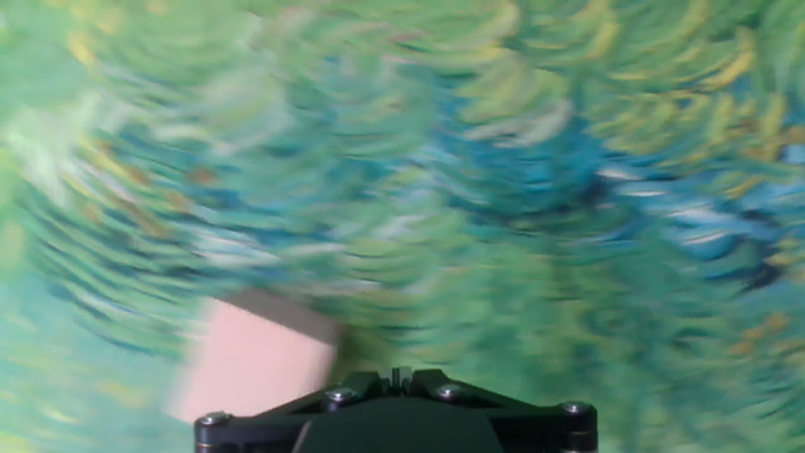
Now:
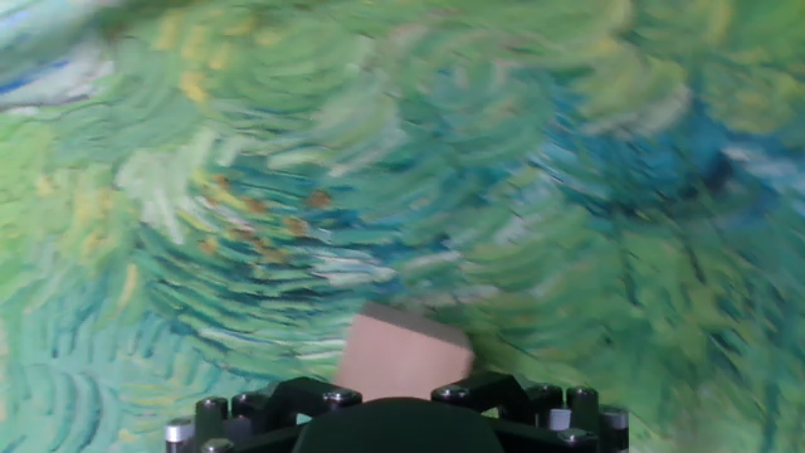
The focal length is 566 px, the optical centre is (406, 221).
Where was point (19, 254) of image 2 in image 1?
out of view
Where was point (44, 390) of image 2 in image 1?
out of view
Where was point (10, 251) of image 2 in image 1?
out of view
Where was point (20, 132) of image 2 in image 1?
out of view
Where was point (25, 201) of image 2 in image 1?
out of view
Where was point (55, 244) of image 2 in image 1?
out of view
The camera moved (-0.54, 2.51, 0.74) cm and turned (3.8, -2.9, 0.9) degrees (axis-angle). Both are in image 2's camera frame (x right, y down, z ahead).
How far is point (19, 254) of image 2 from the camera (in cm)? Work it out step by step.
In image 1: out of view, so can't triangulate
Estimated depth ≈ 32.8 cm
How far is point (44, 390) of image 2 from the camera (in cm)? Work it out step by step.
In image 1: out of view, so can't triangulate
Estimated depth ≈ 32.4 cm
